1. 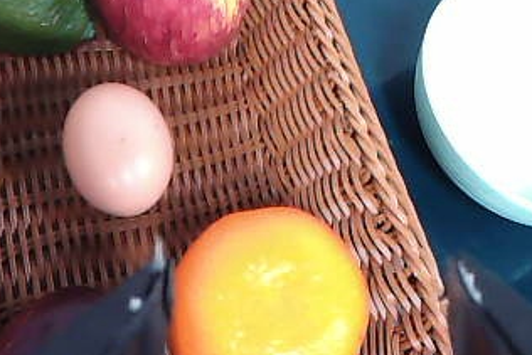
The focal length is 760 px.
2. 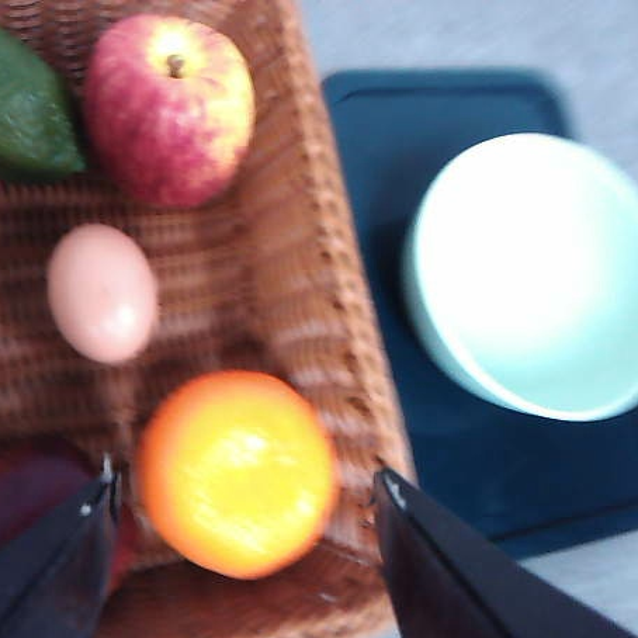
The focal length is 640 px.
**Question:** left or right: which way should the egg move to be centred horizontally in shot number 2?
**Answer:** Right.

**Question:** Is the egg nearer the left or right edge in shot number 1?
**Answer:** Left.

